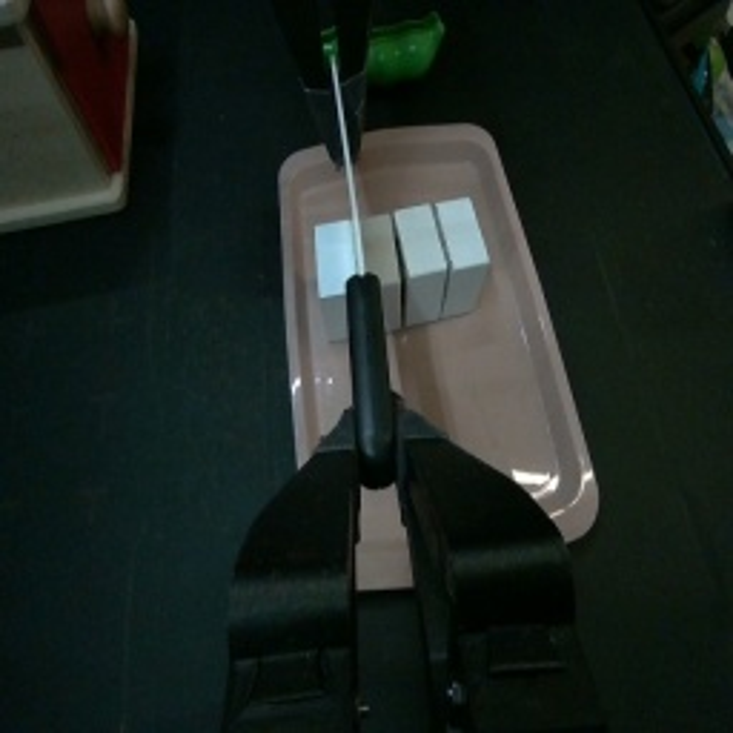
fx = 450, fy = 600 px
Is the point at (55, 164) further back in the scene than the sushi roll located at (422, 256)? yes
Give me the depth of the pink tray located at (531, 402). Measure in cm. 24.9 cm
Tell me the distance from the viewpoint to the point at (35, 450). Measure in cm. 24.6 cm
